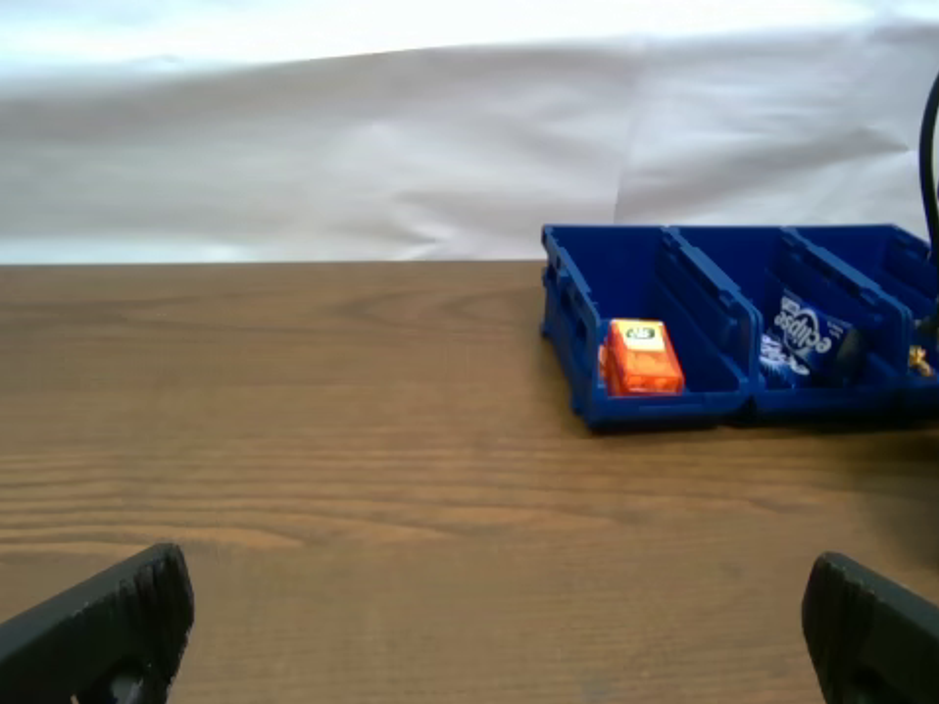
How far to the side of the end effector does the blue-and-white candy at pixel (810, 336) lie? [mm]
Answer:
209 millimeters to the right.
The blue-and-white candy at pixel (810, 336): how far in front of the fingers, along the direction the hand points? [mm]
Answer:
350 millimeters.
